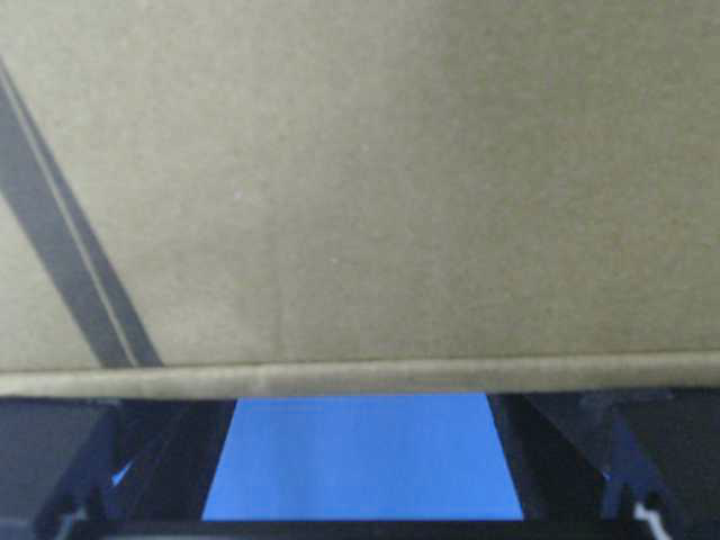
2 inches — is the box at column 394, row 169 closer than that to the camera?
No
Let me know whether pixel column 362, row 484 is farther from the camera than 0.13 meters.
Yes
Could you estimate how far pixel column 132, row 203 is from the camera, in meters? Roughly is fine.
0.09
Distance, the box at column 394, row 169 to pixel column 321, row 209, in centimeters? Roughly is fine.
1
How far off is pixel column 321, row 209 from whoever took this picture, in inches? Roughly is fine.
3
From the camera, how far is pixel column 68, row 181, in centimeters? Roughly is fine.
9
